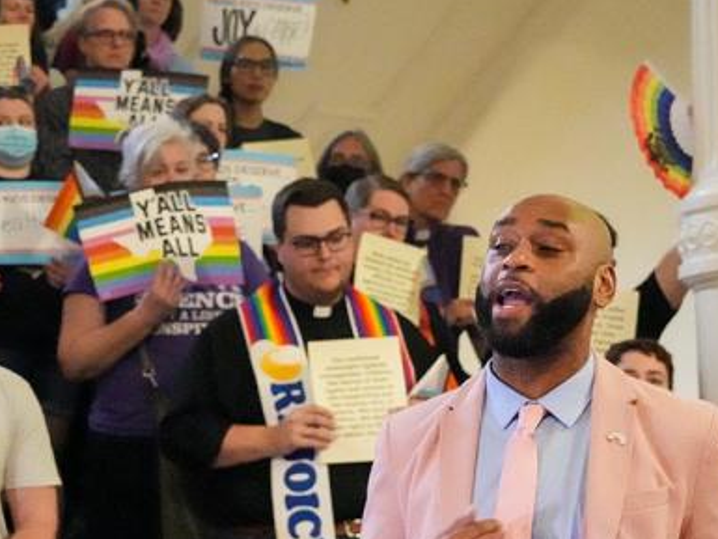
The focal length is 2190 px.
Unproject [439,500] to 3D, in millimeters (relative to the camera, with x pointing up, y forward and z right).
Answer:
(-357, 3381, 124)

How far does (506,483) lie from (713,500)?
0.33 meters

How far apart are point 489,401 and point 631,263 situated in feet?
24.1

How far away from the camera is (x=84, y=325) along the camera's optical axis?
614 centimetres

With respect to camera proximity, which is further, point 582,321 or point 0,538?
point 0,538

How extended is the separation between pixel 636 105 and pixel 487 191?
475cm

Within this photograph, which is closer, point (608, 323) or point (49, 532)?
point (49, 532)

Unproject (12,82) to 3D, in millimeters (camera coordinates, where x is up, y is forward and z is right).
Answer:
(684, 7961, -1267)

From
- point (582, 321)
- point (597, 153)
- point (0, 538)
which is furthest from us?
point (597, 153)

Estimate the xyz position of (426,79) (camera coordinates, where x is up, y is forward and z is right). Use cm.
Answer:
(100, 1161, 35)

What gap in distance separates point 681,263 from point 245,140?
6.99 ft

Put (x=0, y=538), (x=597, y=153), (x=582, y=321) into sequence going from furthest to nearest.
(x=597, y=153)
(x=0, y=538)
(x=582, y=321)

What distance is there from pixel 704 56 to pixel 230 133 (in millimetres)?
2090

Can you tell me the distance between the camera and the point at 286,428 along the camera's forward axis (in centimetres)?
554

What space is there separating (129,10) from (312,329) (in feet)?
8.44

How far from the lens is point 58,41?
8.43 m

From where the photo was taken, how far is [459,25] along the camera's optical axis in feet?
37.6

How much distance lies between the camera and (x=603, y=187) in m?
11.1

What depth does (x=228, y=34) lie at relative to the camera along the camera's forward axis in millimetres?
8813

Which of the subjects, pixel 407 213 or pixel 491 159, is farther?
pixel 491 159

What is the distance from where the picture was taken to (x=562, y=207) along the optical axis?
11.3 ft

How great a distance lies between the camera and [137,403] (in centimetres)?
604

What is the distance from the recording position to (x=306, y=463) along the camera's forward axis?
561cm
